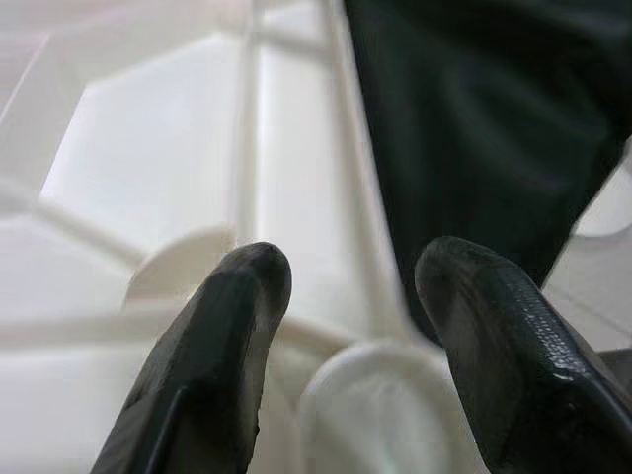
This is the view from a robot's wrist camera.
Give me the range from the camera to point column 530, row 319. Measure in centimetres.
6.1 centimetres

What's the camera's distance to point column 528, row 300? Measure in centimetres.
6.4 centimetres

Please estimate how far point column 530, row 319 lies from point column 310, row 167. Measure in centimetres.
10.7 centimetres

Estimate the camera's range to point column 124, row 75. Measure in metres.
0.204 metres

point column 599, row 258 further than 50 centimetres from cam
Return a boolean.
True

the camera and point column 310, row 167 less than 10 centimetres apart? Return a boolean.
False

